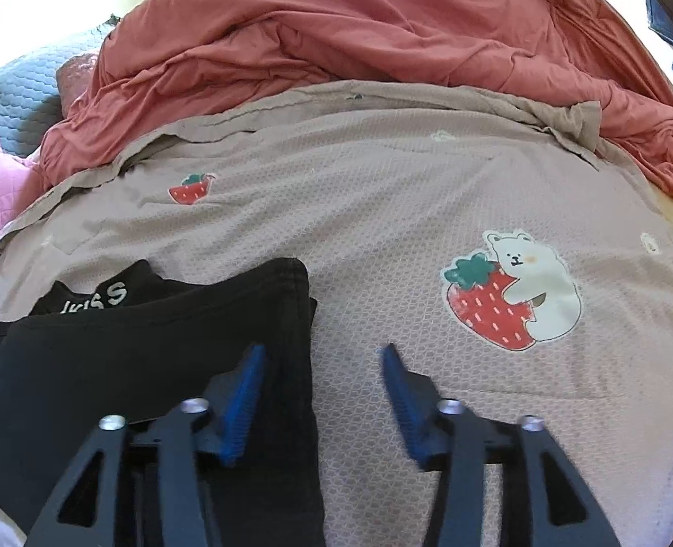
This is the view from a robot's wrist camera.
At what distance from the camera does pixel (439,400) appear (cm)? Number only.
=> 8.0
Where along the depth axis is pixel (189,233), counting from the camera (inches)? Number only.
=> 9.1
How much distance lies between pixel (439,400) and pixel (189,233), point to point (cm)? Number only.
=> 23.4
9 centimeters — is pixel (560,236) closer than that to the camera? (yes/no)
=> No.
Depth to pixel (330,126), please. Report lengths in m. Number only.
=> 0.299
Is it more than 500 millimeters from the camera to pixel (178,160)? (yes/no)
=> No.
